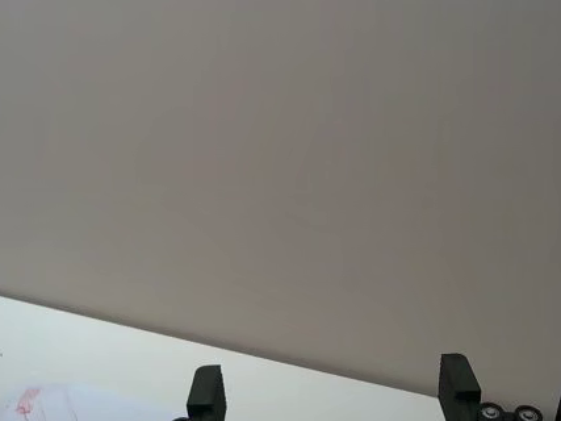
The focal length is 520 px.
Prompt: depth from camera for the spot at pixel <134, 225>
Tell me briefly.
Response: 0.548 m.

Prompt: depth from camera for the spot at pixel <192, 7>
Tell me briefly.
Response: 0.441 m.

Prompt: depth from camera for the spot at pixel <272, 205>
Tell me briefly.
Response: 0.485 m.

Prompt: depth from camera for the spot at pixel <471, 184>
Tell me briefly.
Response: 0.412 m.

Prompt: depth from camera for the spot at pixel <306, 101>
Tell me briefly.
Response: 0.438 m.

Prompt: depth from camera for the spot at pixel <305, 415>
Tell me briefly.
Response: 0.403 m.

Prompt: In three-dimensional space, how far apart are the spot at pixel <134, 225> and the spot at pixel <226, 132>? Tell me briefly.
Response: They're about 0.152 m apart.

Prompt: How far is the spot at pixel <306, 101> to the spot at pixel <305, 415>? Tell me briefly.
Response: I get 0.256 m.

